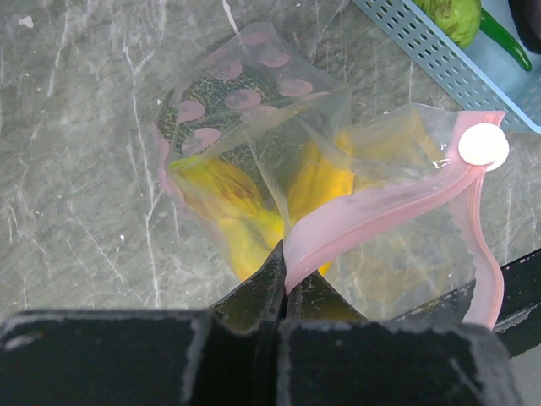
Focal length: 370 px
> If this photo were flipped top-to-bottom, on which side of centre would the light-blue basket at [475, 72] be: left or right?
right
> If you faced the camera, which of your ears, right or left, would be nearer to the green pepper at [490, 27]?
left
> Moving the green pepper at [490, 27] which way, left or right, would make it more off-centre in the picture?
right
